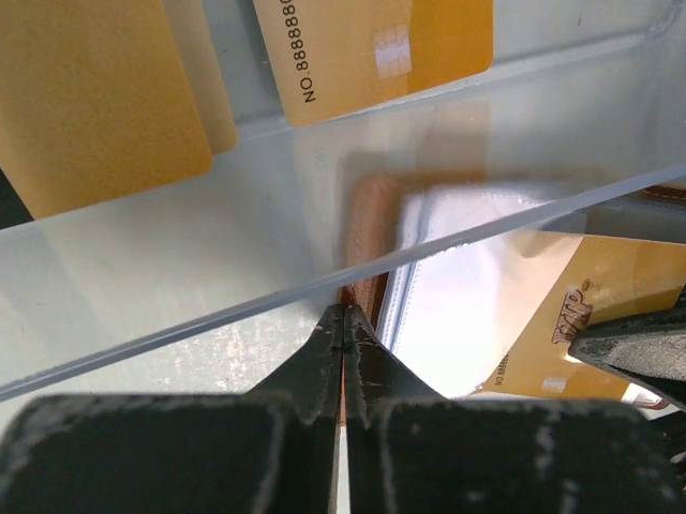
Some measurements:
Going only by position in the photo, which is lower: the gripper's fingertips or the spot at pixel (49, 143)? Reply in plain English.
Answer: The gripper's fingertips are lower in the photo.
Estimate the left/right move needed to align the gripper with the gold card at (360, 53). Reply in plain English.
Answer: My estimate is 0.4 centimeters to the right.
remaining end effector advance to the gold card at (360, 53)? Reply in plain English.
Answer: The gold card at (360, 53) is 1.9 centimeters ahead.
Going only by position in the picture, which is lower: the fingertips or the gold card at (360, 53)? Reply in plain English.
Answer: In the picture, the fingertips appear lower than the gold card at (360, 53).
